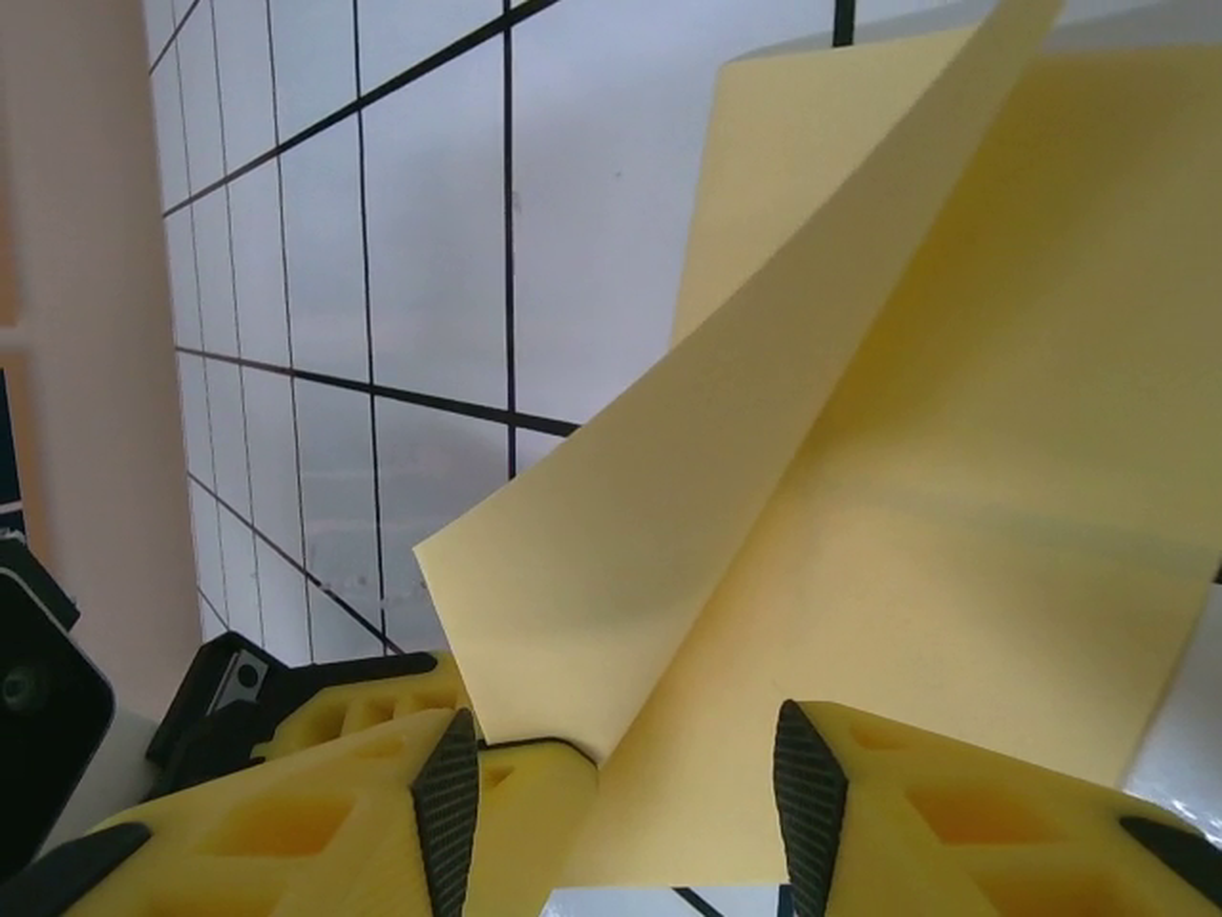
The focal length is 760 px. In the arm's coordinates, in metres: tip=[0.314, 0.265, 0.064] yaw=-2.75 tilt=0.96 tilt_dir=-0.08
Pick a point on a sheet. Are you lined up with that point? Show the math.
Sheet: pixel (860, 499)
Spot straight below the gripper: (873, 651)
Error right in the picture ≈ -0.001 m
Error up in the picture ≈ 0.025 m
Picture right, in the arm's axes = (cos(yaw), sin(yaw)) = (cos(-2.75), sin(-2.75)) = (-0.924, -0.382)
Picture up, in the arm's axes = (-sin(yaw), cos(yaw)) = (0.382, -0.924)
Move = error right · picture right + error up · picture up = -0.001 · (-0.924, -0.382) + 0.025 · (0.382, -0.924) = (0.010, -0.023) m
New position = tip + move = (0.314, 0.265) + (0.010, -0.023) = (0.324, 0.242) m
Distance to move = √(0.010² + (-0.023)²) = 0.025 m
Lined up (within 0.02 m)? 0.025 ≥ 0.02, so no
